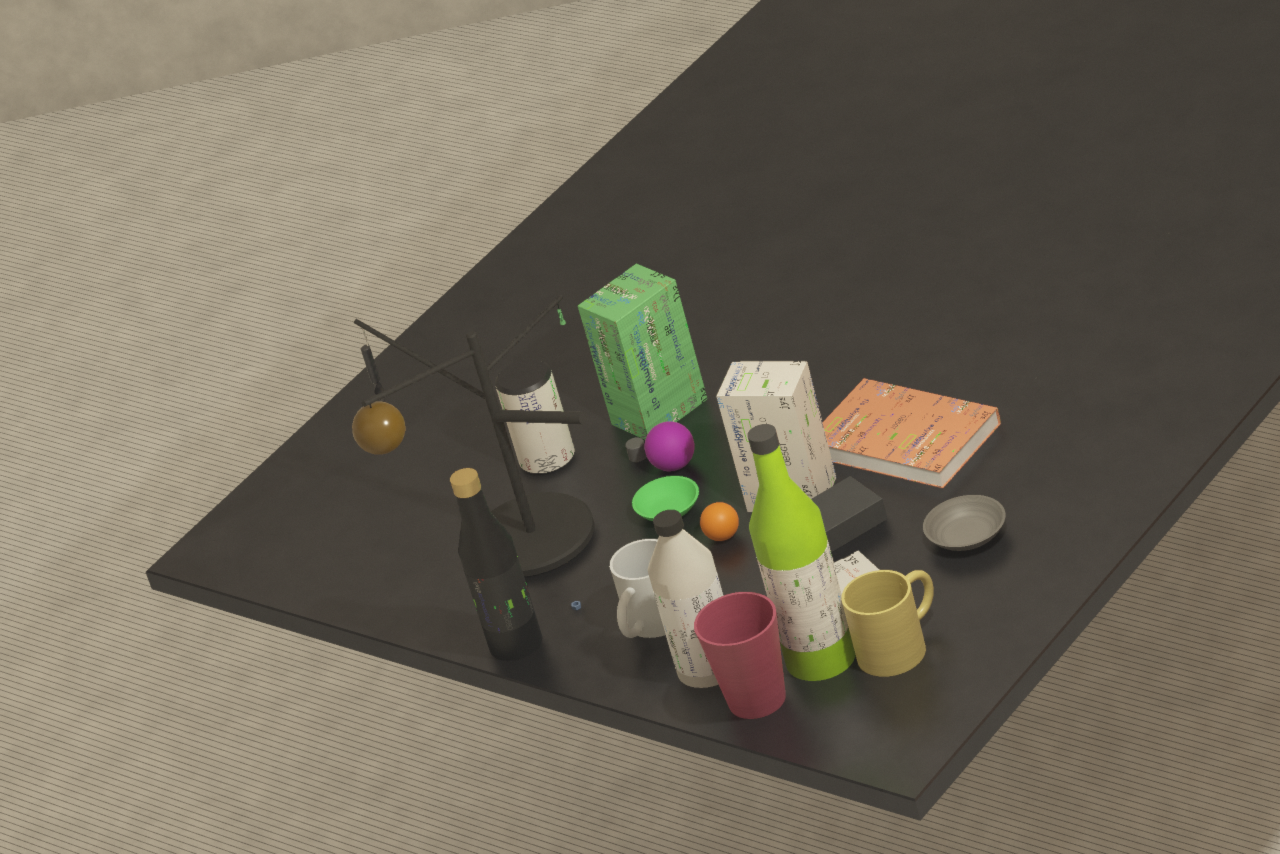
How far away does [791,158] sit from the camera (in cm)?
545.5

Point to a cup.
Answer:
(744, 652)

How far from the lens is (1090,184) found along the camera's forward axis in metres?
5.254

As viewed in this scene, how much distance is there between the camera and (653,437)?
16.230 ft

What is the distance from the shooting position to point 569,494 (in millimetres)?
4984

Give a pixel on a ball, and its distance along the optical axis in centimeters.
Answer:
(669, 446), 493.8 centimeters

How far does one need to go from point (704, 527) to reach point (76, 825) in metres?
1.401

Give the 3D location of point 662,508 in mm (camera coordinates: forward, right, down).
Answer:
(4915, 25, 92)

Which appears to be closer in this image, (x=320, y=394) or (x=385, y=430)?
(x=385, y=430)

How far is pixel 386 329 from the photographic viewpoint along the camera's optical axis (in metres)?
6.690

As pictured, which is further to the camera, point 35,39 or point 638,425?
point 35,39

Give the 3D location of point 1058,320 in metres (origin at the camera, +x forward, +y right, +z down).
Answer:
(5.041, 0.482, -0.123)

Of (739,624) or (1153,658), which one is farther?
(1153,658)

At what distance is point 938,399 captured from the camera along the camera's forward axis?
194.09 inches

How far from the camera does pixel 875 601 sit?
181.91 inches

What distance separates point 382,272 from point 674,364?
186.7 centimetres

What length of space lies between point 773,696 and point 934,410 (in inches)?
19.43

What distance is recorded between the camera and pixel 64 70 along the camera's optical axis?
743.4 centimetres

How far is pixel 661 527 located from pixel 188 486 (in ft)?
6.697
